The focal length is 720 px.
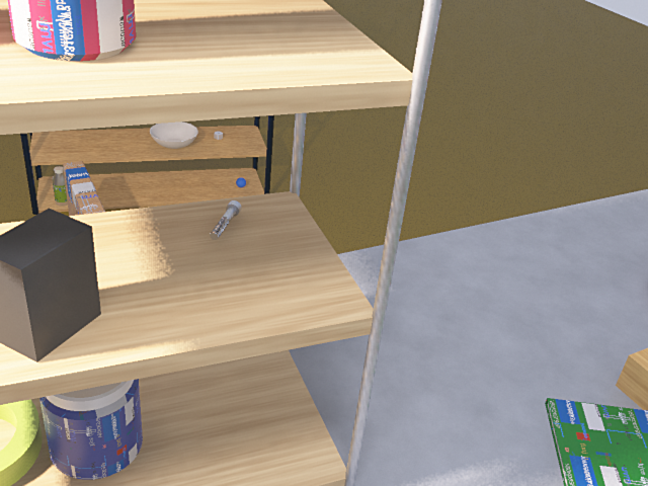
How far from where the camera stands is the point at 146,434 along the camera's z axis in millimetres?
676

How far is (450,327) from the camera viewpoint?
34.41 inches

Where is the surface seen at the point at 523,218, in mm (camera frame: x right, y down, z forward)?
(307, -38, 1109)

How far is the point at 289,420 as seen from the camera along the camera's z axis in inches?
27.81

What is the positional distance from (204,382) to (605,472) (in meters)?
0.405

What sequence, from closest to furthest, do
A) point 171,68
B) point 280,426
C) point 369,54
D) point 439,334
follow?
point 171,68 < point 369,54 < point 280,426 < point 439,334

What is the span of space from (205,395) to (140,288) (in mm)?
208

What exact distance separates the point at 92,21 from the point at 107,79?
0.114 ft

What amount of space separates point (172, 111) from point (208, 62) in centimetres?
5.5

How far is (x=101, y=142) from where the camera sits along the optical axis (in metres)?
2.634

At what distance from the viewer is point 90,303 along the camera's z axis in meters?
0.507

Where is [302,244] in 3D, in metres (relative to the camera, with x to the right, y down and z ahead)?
(-0.019, 0.001, 0.623)

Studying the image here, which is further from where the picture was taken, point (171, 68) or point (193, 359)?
point (193, 359)

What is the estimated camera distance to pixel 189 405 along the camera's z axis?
27.98 inches

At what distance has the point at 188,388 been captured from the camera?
28.72 inches

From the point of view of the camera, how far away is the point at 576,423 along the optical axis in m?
0.748

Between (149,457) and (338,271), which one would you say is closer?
(338,271)
